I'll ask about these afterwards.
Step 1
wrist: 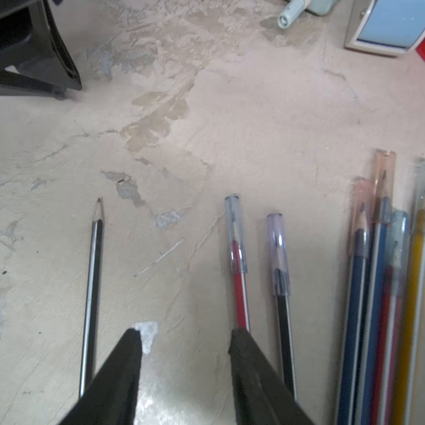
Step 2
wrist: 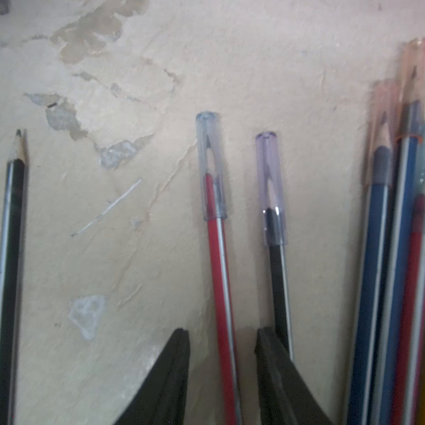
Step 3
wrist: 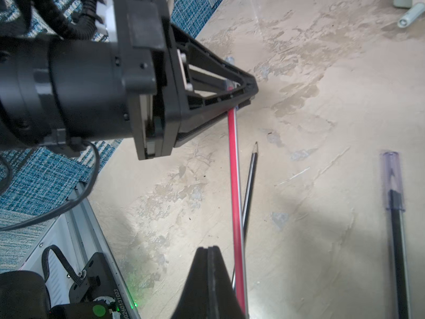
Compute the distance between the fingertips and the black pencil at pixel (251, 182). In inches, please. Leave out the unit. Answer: 5.2
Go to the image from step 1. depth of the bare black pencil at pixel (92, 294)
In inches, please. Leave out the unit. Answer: 6.3
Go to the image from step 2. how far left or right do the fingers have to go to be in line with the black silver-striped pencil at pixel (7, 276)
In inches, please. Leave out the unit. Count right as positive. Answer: -4.0
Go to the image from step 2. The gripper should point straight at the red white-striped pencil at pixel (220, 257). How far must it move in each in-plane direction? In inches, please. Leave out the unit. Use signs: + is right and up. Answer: [-0.1, 0.9]
